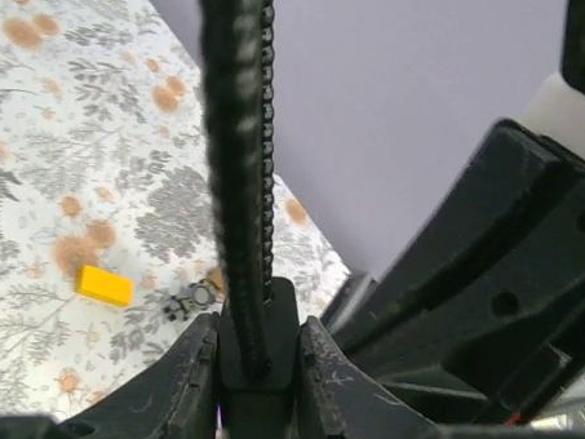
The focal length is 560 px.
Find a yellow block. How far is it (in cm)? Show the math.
Pixel: (100, 284)
Edges: (77, 277), (130, 295)
Span in the image = √((130 - 77)² + (295 - 277)²) = 56 px
True span ≈ 5.1 cm
Depth = focal length · true span / span in the image = 560 · 5.1 / 56 = 51.0 cm
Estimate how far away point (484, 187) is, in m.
0.175
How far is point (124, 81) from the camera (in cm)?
67.4
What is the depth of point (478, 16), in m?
0.643
